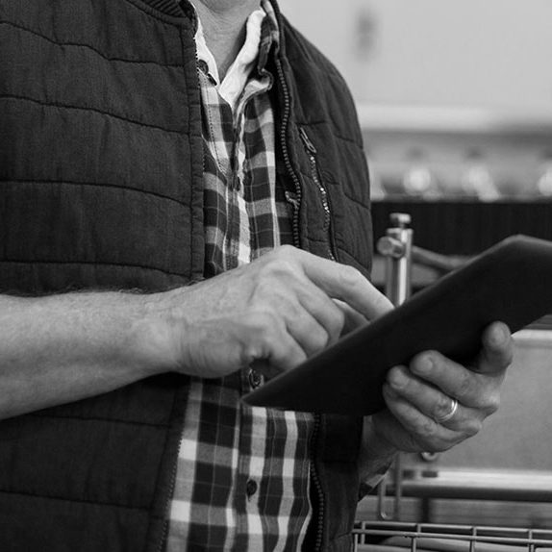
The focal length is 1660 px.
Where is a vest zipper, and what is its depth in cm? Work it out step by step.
Position in the image: (286, 156)
Edges: (278, 58), (297, 246)
Apparent span = √((297 - 278)² + (246 - 58)²) = 189 px
Actual span ≈ 16.0 cm
Depth = focal length · actual span / apparent span = 1660 · 16.0 / 189 = 140.5 cm
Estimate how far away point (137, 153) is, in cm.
128.3
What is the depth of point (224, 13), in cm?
146.1
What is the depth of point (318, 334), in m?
1.17
